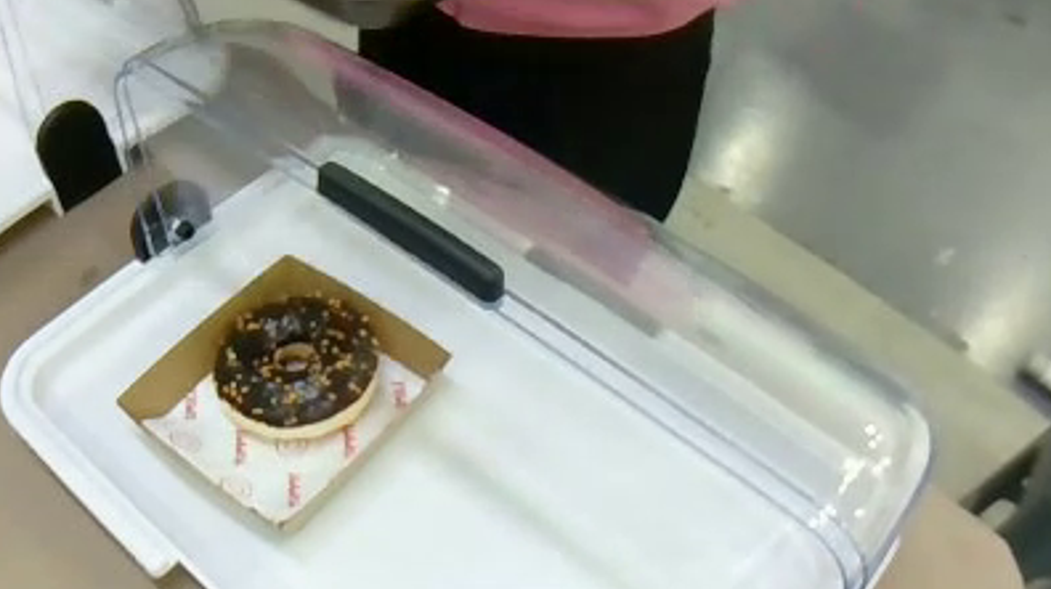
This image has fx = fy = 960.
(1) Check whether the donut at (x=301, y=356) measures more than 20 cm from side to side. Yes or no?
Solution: no
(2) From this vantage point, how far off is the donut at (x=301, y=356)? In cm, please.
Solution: 53.7
